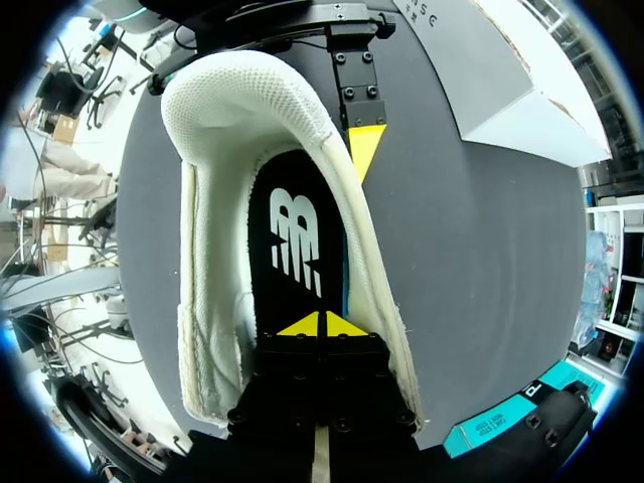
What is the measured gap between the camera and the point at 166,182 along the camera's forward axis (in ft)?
0.527

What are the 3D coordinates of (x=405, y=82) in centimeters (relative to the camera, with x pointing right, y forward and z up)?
(7.6, 15.0, 14.6)

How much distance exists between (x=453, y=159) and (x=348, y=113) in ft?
0.376

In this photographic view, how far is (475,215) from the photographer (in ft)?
0.491

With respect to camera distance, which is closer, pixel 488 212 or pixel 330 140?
pixel 330 140

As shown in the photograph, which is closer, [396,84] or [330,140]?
[330,140]

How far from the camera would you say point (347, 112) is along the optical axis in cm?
9.2

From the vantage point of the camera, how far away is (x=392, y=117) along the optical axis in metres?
0.152

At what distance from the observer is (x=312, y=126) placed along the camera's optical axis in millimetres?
70

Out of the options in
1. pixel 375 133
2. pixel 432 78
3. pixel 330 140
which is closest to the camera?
pixel 330 140

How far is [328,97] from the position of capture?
0.154 metres

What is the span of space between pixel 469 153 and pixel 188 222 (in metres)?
0.215

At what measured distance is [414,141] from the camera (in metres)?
0.151

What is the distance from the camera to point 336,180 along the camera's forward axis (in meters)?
0.078

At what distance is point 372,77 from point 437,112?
10.4 cm

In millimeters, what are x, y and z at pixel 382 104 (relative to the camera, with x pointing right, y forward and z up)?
(30, 90, 68)

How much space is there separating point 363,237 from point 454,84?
0.592 feet
